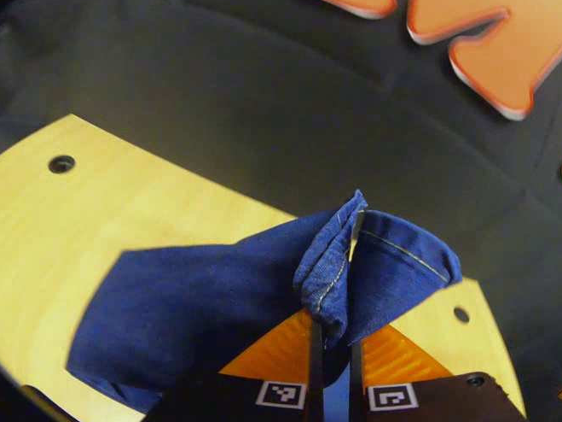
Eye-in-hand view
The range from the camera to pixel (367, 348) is 9.0 centimetres.
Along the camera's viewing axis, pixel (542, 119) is 18.8 centimetres out.
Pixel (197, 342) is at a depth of 15.5 centimetres.
